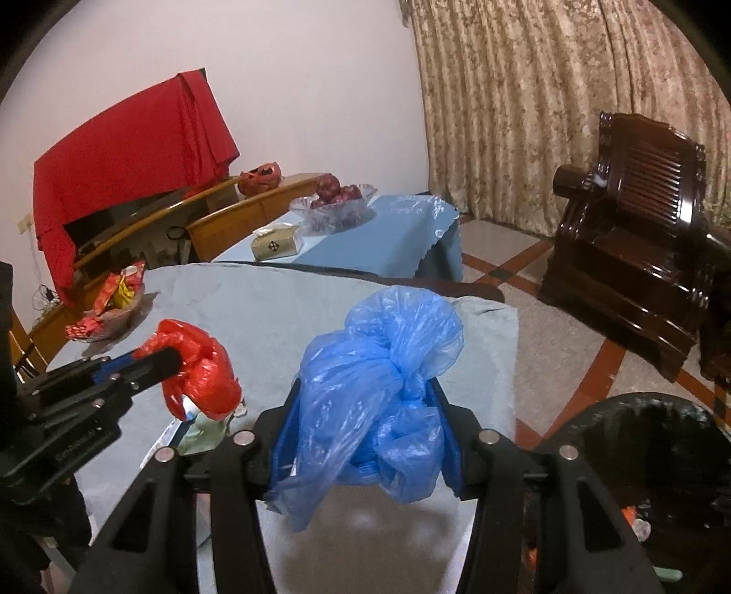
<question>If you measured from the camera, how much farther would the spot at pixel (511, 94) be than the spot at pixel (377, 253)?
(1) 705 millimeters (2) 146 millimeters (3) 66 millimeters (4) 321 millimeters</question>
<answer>(1)</answer>
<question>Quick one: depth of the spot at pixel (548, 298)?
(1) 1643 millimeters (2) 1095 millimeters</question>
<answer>(2)</answer>
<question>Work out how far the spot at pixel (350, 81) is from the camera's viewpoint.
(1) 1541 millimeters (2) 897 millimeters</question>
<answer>(1)</answer>
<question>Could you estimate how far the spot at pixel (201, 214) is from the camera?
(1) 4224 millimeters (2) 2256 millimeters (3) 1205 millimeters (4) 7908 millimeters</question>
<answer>(3)</answer>
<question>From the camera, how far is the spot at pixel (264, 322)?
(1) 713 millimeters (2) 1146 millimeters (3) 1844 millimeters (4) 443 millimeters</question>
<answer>(4)</answer>
